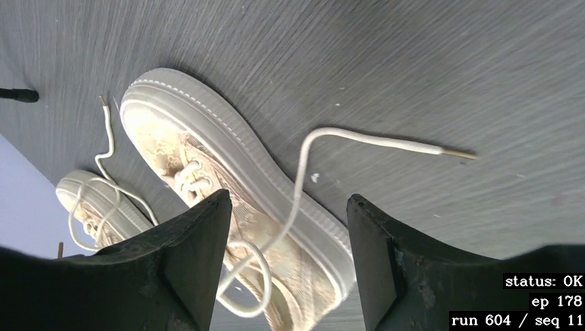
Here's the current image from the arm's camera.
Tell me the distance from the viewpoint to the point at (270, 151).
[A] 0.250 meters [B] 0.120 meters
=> [A]
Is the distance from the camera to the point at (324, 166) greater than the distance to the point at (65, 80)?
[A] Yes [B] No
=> [B]
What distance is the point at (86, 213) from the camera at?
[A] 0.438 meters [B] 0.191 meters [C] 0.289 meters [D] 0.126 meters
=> [A]
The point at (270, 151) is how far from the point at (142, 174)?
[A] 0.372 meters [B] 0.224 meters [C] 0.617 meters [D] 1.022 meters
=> [B]
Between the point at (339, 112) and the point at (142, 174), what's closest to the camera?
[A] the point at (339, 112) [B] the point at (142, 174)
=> [A]
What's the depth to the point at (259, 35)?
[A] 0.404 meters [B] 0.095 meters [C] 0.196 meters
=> [C]
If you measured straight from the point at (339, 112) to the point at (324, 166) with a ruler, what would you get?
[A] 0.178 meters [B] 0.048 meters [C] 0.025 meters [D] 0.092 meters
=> [B]
